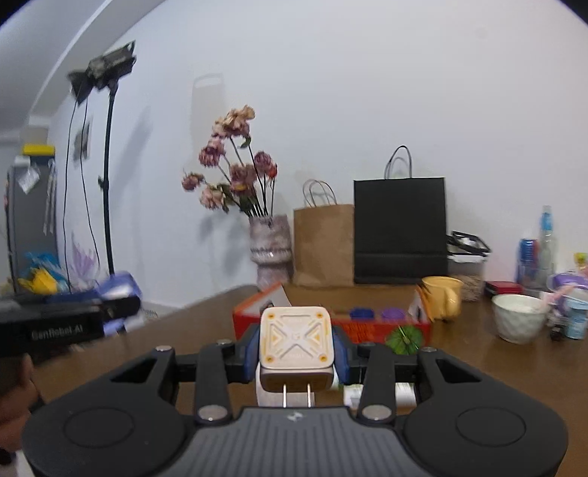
[request] Depth estimate for the cream square plug adapter at (297, 341), please. I need it in mm. No need to be exact. Spell it out.
[reply] One hundred twenty-two millimetres
[request] depth of the light stand at (106, 163)
I need it in mm. No need to be exact. Spell it out.
[reply] Eight hundred seventy-nine millimetres
[request] Estimate how far from the lens the brown bag at (324, 245) is. I need it in mm. No need to be exact. Spell it out.
[reply] Eight hundred nineteen millimetres
[request] Measure the straight-line distance from the light stand at (106, 163) to the yellow mug at (442, 296). I need it in mm. No need to be exact. Spell it out.
[reply] One thousand one hundred seventy-two millimetres
[request] Camera distance of pixel (68, 238)? I need it in mm. No need to be exact. Spell it out.
[reply] One thousand eight hundred sixteen millimetres
[request] Work out how far the black bag at (400, 228) is from the camera's viewpoint. I need it in mm. No need to be exact. Spell it out.
[reply] Six hundred eighty-two millimetres
